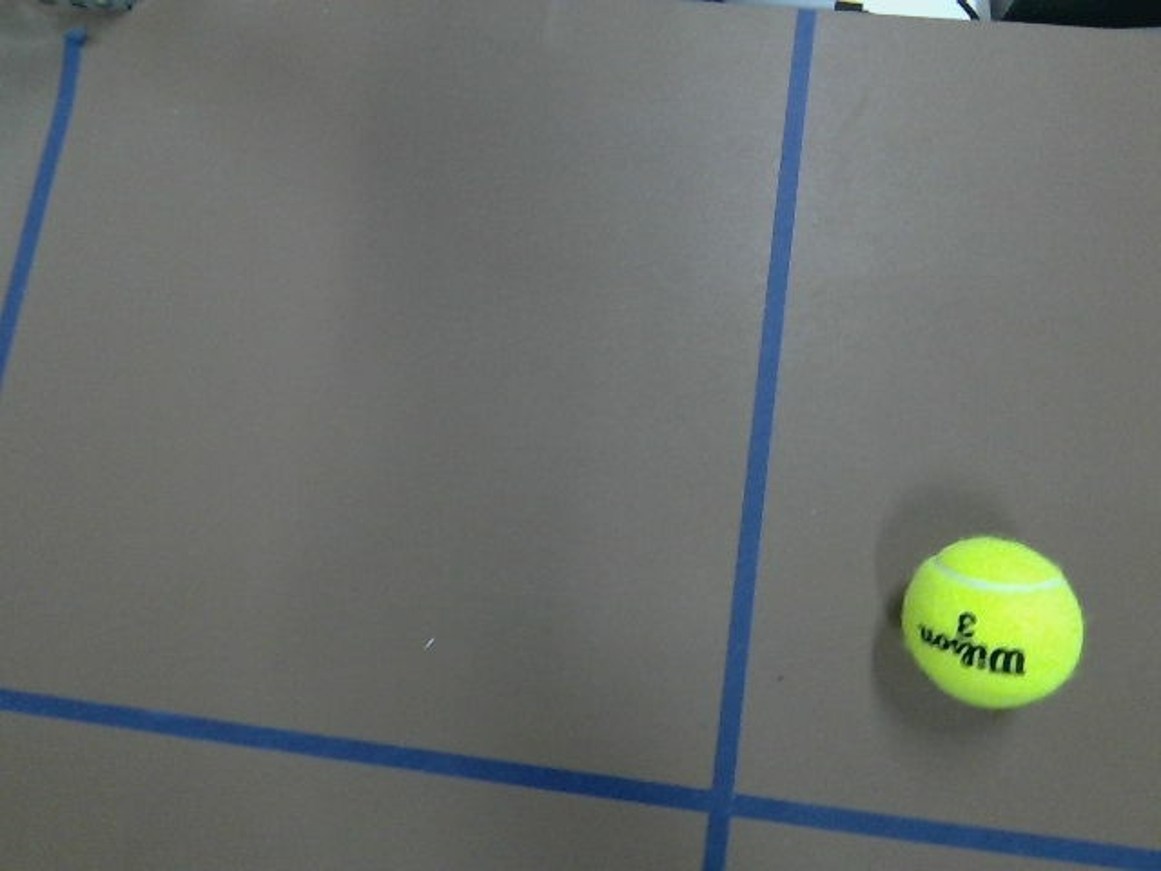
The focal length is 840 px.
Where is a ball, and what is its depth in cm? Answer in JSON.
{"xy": [993, 621], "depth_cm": 33.6}
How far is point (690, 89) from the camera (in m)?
0.42
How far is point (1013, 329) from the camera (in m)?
0.39
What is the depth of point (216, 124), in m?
0.43
